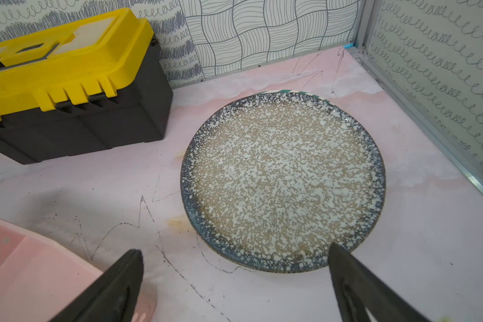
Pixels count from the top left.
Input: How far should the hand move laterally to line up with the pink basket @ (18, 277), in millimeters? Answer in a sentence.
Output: The lateral offset of the pink basket @ (18, 277) from the gripper fingertips is 307 millimeters left.
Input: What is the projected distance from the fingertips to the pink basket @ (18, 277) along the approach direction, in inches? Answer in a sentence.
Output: The forward offset of the pink basket @ (18, 277) from the gripper's fingertips along the approach axis is 4.4 inches.
